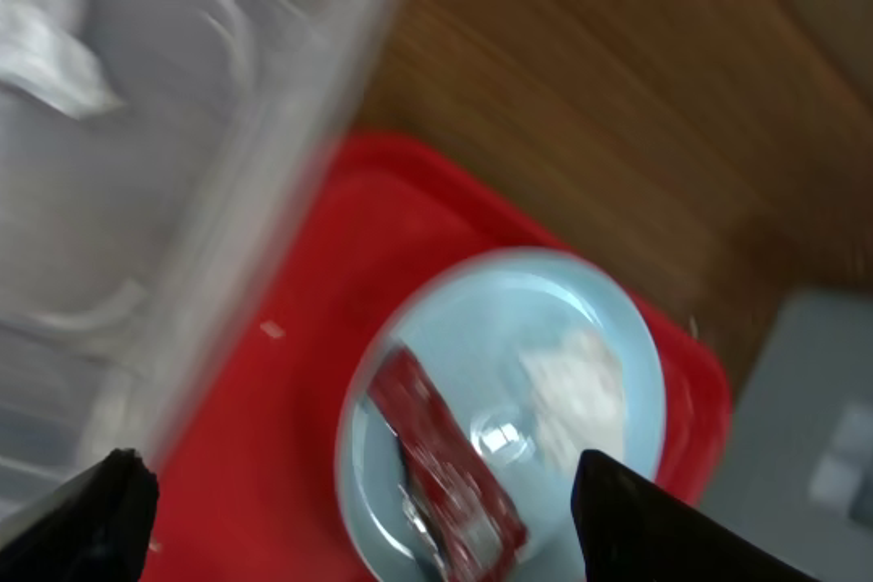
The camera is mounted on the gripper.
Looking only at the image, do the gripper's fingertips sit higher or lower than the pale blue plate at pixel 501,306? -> lower
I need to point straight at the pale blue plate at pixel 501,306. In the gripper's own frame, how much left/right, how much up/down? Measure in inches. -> right 2.8 in, down 2.0 in
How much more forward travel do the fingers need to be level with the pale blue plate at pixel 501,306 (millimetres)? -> approximately 166 mm
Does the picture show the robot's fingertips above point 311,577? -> yes
